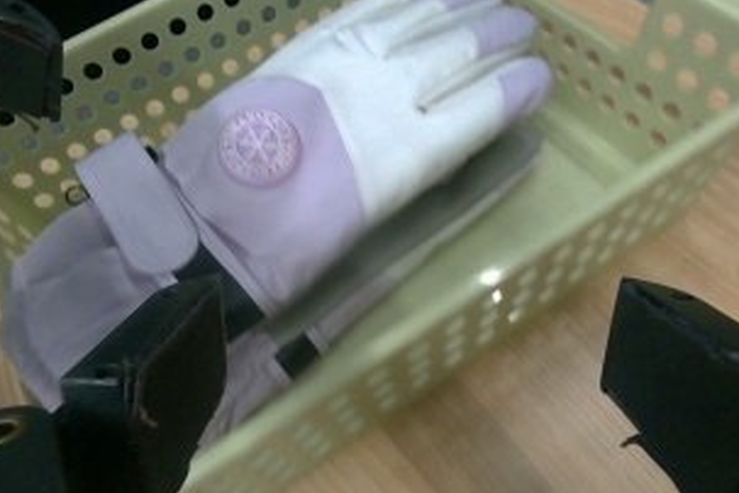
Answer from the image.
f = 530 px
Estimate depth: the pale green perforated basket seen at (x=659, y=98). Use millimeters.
Roughly 224 millimeters.
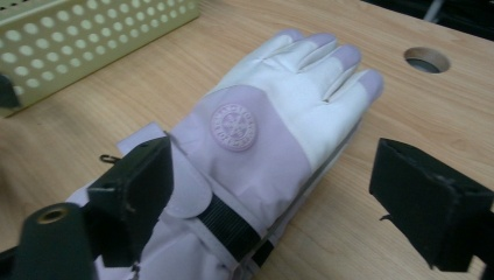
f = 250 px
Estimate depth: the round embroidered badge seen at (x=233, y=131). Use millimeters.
Roughly 151 millimeters.
